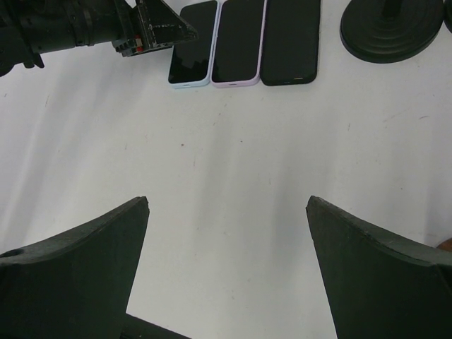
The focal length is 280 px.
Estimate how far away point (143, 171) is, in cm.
42.5
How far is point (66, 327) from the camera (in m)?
0.078
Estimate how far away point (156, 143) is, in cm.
42.8
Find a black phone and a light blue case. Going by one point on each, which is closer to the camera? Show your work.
Black phone: pixel (292, 20), depth ≈ 38.3 cm
Light blue case: pixel (195, 84), depth ≈ 42.5 cm
Depths: 38.3 < 42.5
Closer: black phone
